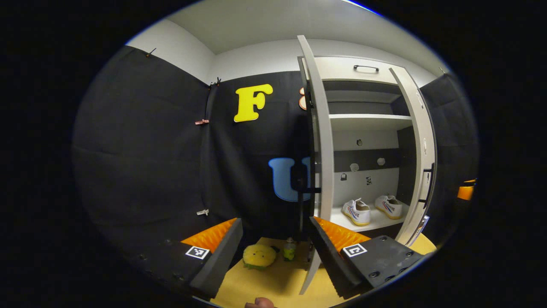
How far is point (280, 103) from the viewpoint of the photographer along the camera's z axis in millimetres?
874

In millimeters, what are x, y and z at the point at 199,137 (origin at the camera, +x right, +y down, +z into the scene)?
(-521, -149, 855)

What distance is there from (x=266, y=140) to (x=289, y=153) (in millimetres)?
175

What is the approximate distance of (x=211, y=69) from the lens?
3.512 ft

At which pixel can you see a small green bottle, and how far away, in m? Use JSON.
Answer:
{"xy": [290, 250], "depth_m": 0.527}

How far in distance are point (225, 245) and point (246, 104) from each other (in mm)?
980

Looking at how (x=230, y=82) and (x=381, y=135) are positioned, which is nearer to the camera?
(x=381, y=135)

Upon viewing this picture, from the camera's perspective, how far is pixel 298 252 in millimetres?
592

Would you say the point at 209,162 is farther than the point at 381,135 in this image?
Yes

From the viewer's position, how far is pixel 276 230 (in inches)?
33.51

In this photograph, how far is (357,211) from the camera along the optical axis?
1.344ft

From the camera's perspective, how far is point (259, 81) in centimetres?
91.5

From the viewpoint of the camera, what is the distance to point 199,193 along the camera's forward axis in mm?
796

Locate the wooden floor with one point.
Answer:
(273, 282)

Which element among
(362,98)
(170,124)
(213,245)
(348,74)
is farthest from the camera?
(170,124)

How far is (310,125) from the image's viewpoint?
0.404 metres

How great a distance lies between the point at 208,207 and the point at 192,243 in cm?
90.0

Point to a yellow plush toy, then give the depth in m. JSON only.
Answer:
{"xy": [259, 256], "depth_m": 0.476}

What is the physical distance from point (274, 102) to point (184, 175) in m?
0.800

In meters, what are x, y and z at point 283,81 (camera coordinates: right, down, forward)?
(0.076, -0.629, 0.882)
